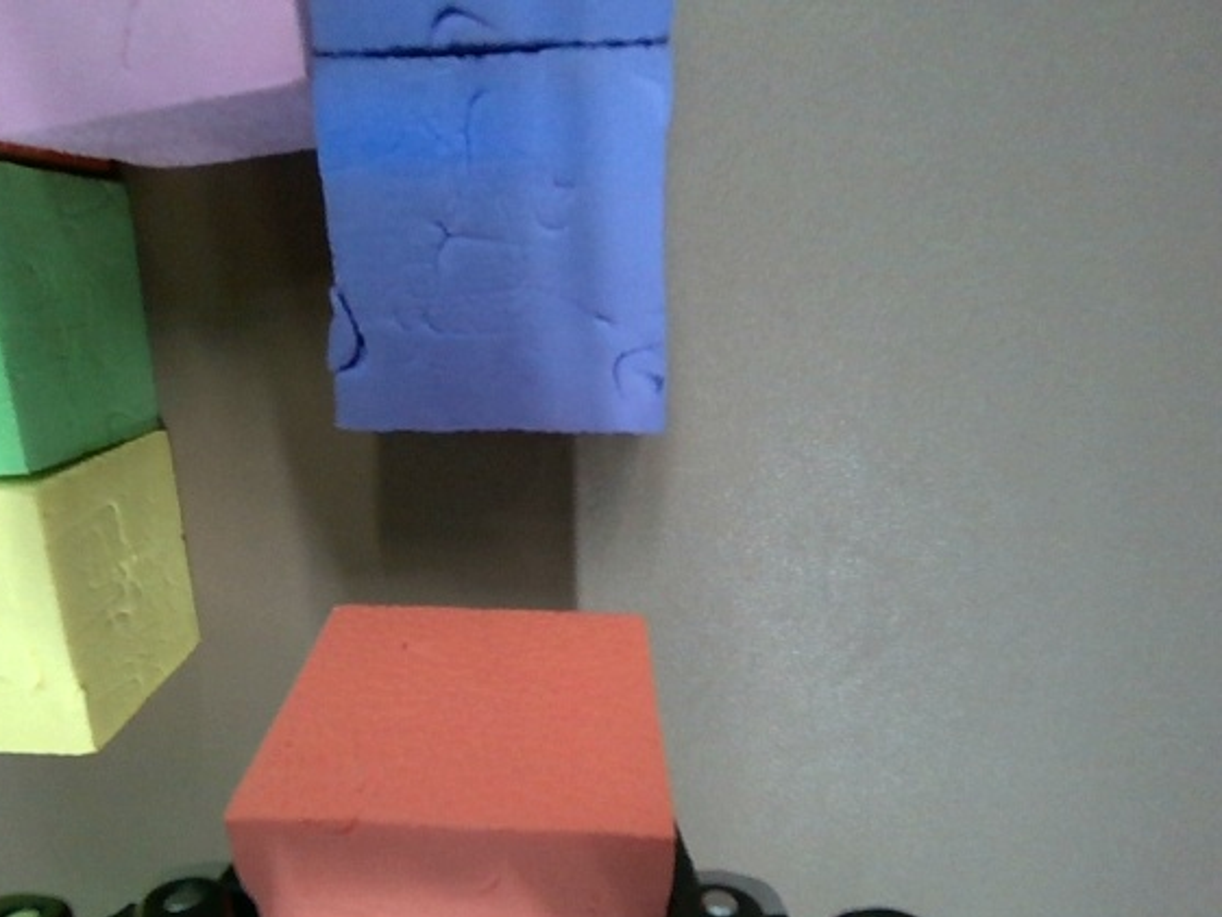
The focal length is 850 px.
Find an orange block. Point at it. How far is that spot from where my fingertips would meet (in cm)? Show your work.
Where the fingertips would meet: at (478, 851), depth ≈ 16.4 cm
Orange block: at (449, 822), depth ≈ 10.5 cm
Forward = object depth − fingertip depth = 10.5 − 16.4 = -5.9 cm
Right of the fingertips ≈ 0.0 cm
Down from the fingertips ≈ -2.6 cm
Straight-line distance = √(forward² + right² + down²) = √((-5.9)² + 0.0² + (-2.6)²) = 6.4 cm
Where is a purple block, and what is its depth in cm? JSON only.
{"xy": [136, 81], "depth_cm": 14.0}
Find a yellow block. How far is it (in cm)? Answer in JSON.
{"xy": [9, 615], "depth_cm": 17.6}
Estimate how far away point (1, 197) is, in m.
0.158
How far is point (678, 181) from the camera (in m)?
0.189
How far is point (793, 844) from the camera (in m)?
0.242
